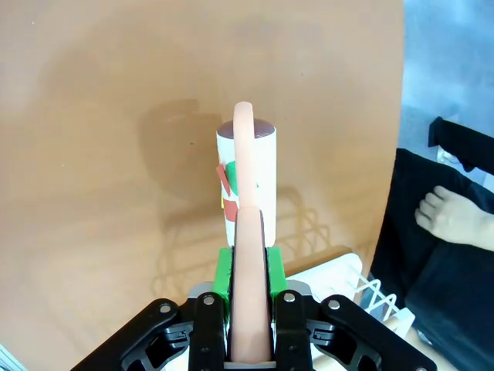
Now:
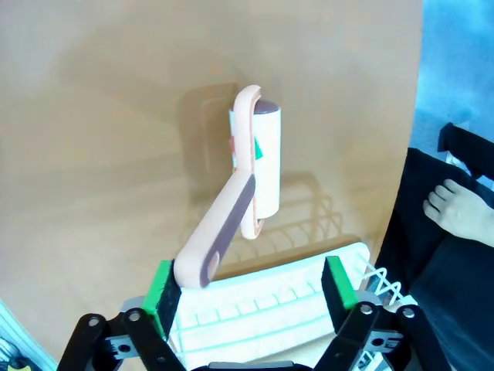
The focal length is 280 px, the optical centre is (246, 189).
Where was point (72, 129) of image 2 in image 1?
[36, 157]
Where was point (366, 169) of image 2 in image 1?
[352, 178]
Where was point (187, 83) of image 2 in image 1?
[150, 101]
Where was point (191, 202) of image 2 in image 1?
[165, 225]
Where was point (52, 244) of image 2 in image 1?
[29, 274]
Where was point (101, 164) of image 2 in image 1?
[68, 191]
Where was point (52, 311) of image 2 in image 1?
[39, 339]
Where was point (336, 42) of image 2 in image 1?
[311, 45]
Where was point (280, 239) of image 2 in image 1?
hidden
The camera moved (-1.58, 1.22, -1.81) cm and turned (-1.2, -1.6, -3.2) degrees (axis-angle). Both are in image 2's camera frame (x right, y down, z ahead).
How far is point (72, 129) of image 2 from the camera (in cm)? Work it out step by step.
In image 1: (36, 157)
Lens distortion: too large to triangulate
Estimated depth ≈ 20.7 cm
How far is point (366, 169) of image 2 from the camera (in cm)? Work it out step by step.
In image 1: (352, 178)
Lens distortion: too large to triangulate
Estimated depth ≈ 33.1 cm
